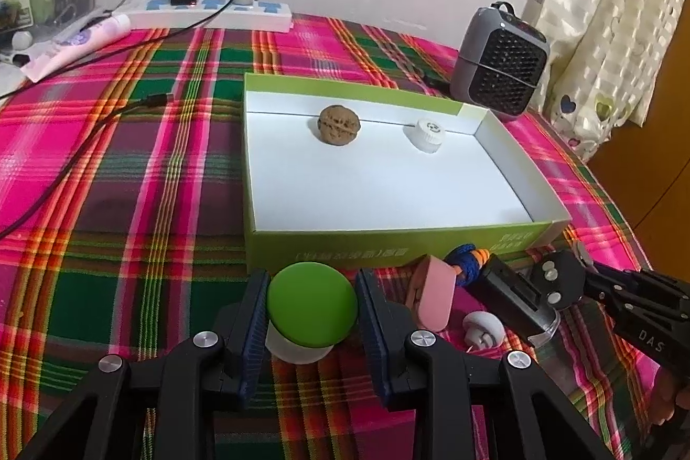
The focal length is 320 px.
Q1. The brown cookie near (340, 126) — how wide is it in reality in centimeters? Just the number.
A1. 3.1

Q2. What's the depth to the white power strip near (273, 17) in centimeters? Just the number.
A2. 38.3

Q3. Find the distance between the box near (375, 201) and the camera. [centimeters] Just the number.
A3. 20.9

